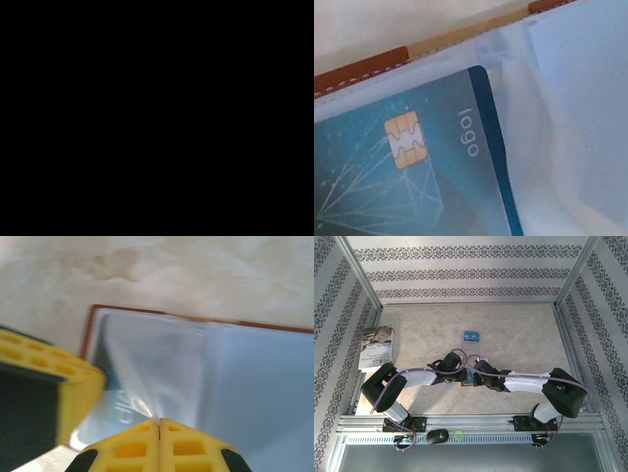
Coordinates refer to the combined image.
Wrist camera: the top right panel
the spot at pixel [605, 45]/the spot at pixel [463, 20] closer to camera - the spot at pixel [463, 20]
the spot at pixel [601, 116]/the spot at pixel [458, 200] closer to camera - the spot at pixel [458, 200]
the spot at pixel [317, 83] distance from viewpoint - 9.3 centimeters
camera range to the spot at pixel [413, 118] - 9.4 centimeters
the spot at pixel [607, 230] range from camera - 11.2 centimeters
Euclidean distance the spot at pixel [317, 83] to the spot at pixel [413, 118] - 2.2 centimeters
